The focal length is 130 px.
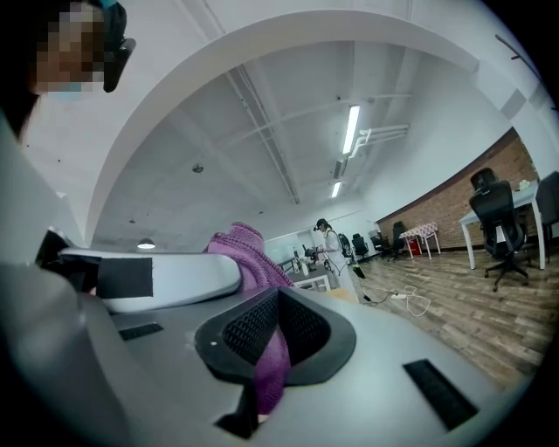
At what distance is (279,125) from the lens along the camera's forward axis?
2.173 m

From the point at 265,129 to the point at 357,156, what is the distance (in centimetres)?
233.6

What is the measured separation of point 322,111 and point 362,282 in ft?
12.856

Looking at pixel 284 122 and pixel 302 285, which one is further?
pixel 284 122

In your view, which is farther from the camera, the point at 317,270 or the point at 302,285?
the point at 317,270

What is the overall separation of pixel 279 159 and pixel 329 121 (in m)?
1.552

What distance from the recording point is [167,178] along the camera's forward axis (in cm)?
274.9

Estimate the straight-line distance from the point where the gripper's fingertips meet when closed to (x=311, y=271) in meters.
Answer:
2.300

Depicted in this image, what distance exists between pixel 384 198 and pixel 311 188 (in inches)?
109.66

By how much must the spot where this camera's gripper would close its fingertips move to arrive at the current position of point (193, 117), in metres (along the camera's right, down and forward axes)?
(-1.498, -1.919, 1.615)

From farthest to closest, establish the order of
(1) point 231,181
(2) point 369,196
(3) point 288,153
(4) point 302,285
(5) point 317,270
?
(2) point 369,196 > (1) point 231,181 > (3) point 288,153 > (5) point 317,270 > (4) point 302,285

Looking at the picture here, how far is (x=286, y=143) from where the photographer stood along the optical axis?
2644 millimetres

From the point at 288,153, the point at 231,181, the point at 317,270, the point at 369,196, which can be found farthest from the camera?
the point at 369,196

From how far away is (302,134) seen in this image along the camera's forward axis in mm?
2619

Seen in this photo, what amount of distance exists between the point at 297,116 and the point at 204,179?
2.777m

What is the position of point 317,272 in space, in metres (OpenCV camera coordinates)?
(0.640, 0.825, 2.010)

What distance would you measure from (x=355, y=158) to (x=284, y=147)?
1935 mm

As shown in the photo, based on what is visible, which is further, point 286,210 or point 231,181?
point 286,210

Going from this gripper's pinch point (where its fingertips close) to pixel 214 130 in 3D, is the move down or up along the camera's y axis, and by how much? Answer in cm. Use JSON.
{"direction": "up", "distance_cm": 185.3}

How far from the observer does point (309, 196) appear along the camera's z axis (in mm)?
6052

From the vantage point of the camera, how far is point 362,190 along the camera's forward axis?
5.104 metres

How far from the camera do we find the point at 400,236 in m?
2.958

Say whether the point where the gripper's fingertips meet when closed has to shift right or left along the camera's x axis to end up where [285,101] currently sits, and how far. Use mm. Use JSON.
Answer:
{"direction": "right", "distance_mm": 129}

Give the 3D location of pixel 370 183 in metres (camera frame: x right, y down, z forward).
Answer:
(3.509, -1.456, 4.275)

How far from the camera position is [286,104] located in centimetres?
185.3

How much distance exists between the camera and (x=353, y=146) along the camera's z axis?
233.1cm

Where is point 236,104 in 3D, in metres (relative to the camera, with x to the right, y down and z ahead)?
(-0.721, -2.036, 1.757)
